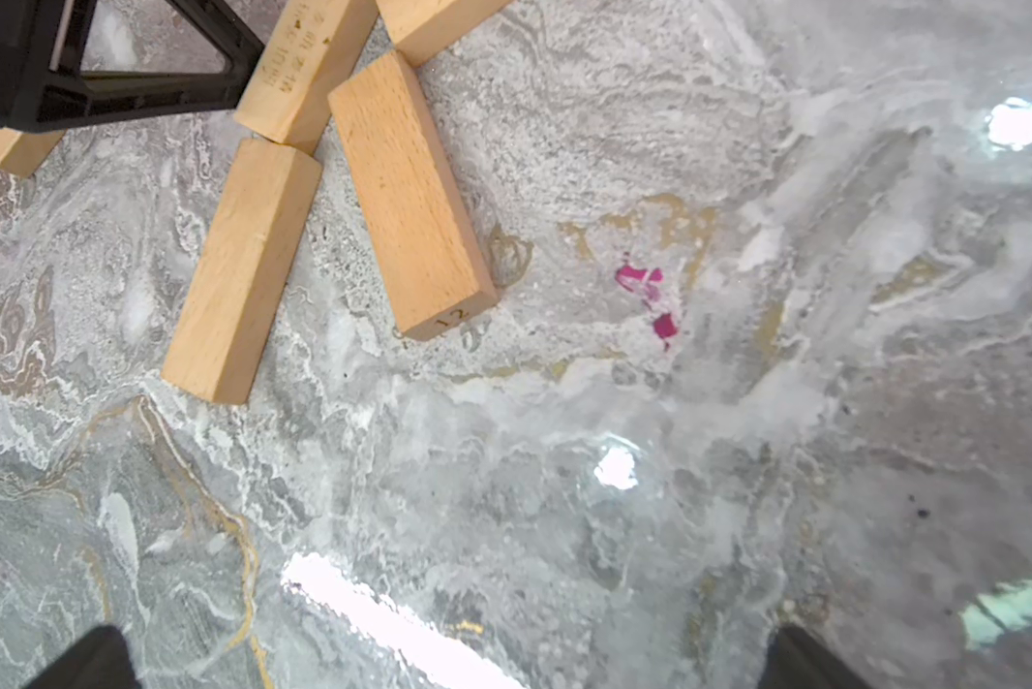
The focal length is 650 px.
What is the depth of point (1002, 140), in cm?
13.2
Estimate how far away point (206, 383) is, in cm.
19.4
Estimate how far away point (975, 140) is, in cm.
13.4
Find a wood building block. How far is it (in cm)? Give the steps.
Pixel: (254, 235)
Opposite edges: (200, 257), (284, 285)
Apparent span = √((284 − 200)² + (285 − 257)²) = 89 px
Actual span ≈ 2.8 cm
Distance = focal length × actual span ÷ apparent span = 650 × 2.8 ÷ 89 = 20.4 cm
